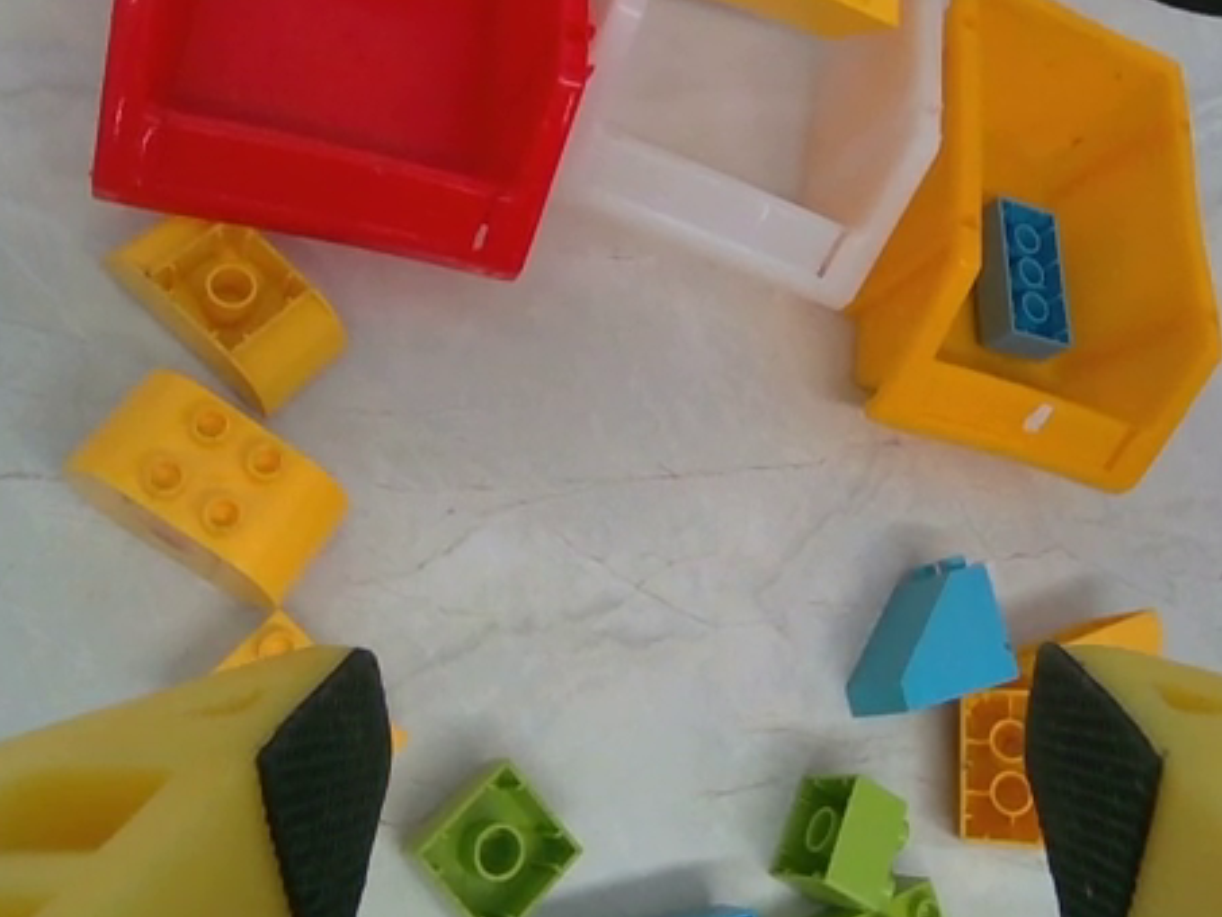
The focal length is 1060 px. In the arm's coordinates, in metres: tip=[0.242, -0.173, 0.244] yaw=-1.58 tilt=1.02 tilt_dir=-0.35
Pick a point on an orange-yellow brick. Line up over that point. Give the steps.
Orange-yellow brick: at (179, 467)
Spot straight below the gripper: (289, 799)
Error right in the image ≈ -0.043 m
Error up in the image ≈ 0.071 m
Image right, in the arm's axes = (cos(yaw), sin(yaw)) = (cos(-1.58), sin(-1.58)) = (-0.009, -1.000)
Image up, in the arm's axes = (-sin(yaw), cos(yaw)) = (1.000, -0.009)
Move = error right * image right + error up * image up = -0.043 * (-0.009, -1.000) + 0.071 * (1.000, -0.009) = (0.071, 0.042) m
New position = tip + move = (0.242, -0.173) + (0.071, 0.042) = (0.313, -0.131) m
Distance to move = sqrt(0.071^2 + 0.042^2) = 0.082 m
Lined up to begin with (within 0.02 m)? 0.082 >= 0.02, so no
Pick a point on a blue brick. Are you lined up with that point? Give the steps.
Blue brick: at (1023, 300)
Spot straight below the gripper: (289, 799)
Error right in the image ≈ 0.247 m
Error up in the image ≈ 0.184 m
Image right, in the arm's axes = (cos(yaw), sin(yaw)) = (cos(-1.58), sin(-1.58)) = (-0.009, -1.000)
Image up, in the arm's axes = (-sin(yaw), cos(yaw)) = (1.000, -0.009)
Move = error right * image right + error up * image up = 0.247 * (-0.009, -1.000) + 0.184 * (1.000, -0.009) = (0.182, -0.249) m
New position = tip + move = (0.242, -0.173) + (0.182, -0.249) = (0.424, -0.422) m
Distance to move = sqrt(0.182^2 + (-0.249)^2) = 0.308 m
Lined up (within 0.02 m)? 0.308 >= 0.02, so no
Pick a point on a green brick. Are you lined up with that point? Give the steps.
Green brick: at (495, 850)
Spot straight below the gripper: (289, 799)
Error right in the image ≈ 0.050 m
Error up in the image ≈ -0.012 m
Image right, in the arm's axes = (cos(yaw), sin(yaw)) = (cos(-1.58), sin(-1.58)) = (-0.009, -1.000)
Image up, in the arm's axes = (-sin(yaw), cos(yaw)) = (1.000, -0.009)
Move = error right * image right + error up * image up = 0.050 * (-0.009, -1.000) + (-0.012) * (1.000, -0.009) = (-0.012, -0.050) m
New position = tip + move = (0.242, -0.173) + (-0.012, -0.050) = (0.230, -0.223) m
Distance to move = sqrt((-0.012)^2 + (-0.050)^2) = 0.051 m
Lined up (within 0.02 m)? 0.051 >= 0.02, so no
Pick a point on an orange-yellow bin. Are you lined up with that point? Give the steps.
Orange-yellow bin: at (1066, 117)
Spot straight below the gripper: (289, 799)
Error right in the image ≈ 0.273 m
Error up in the image ≈ 0.272 m
Image right, in the arm's axes = (cos(yaw), sin(yaw)) = (cos(-1.58), sin(-1.58)) = (-0.009, -1.000)
Image up, in the arm's axes = (-sin(yaw), cos(yaw)) = (1.000, -0.009)
Move = error right * image right + error up * image up = 0.273 * (-0.009, -1.000) + 0.272 * (1.000, -0.009) = (0.270, -0.275) m
New position = tip + move = (0.242, -0.173) + (0.270, -0.275) = (0.512, -0.448) m
Distance to move = sqrt(0.270^2 + (-0.275)^2) = 0.385 m
Lined up (within 0.02 m)? 0.385 >= 0.02, so no
